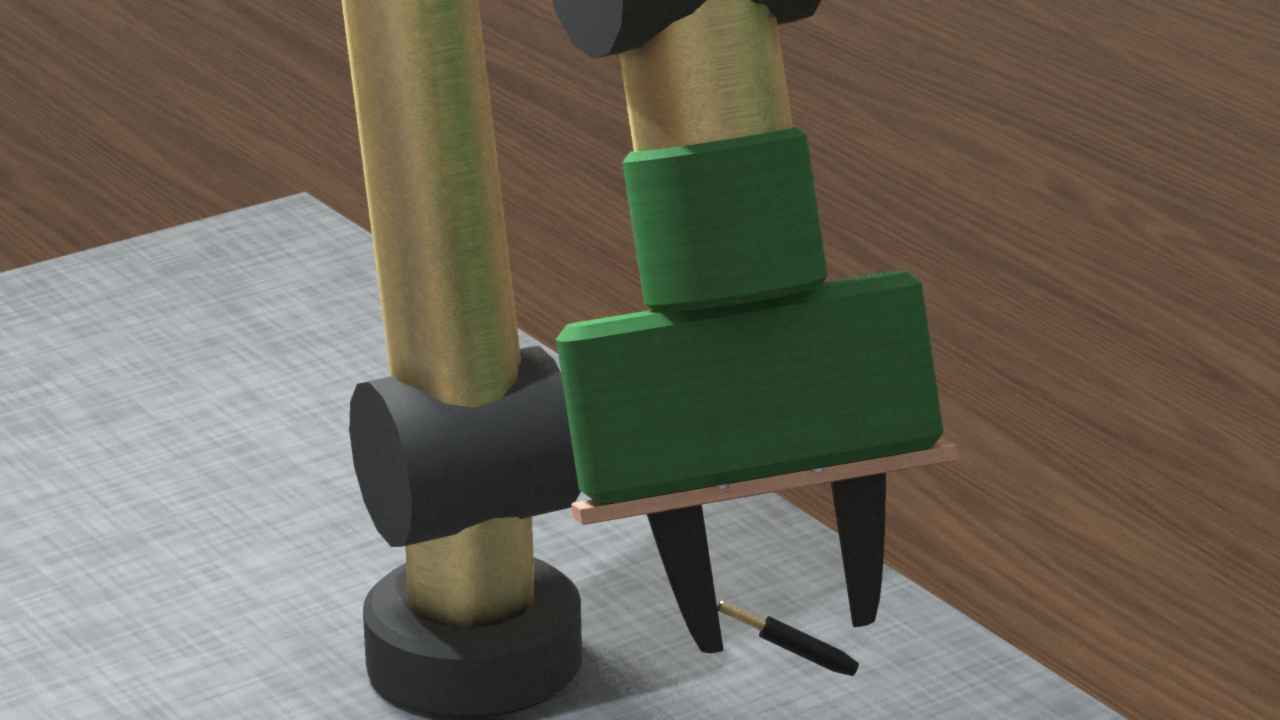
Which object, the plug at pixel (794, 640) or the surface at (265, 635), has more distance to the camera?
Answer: The surface at (265, 635)
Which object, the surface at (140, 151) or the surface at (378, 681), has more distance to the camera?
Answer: The surface at (140, 151)
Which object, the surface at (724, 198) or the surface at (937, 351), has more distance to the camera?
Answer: The surface at (937, 351)
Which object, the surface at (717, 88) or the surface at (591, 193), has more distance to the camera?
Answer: The surface at (591, 193)
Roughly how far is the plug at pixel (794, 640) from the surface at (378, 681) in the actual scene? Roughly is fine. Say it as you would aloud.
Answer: Thirty-four centimetres
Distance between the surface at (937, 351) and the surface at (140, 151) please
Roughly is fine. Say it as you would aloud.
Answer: Ninety-seven centimetres
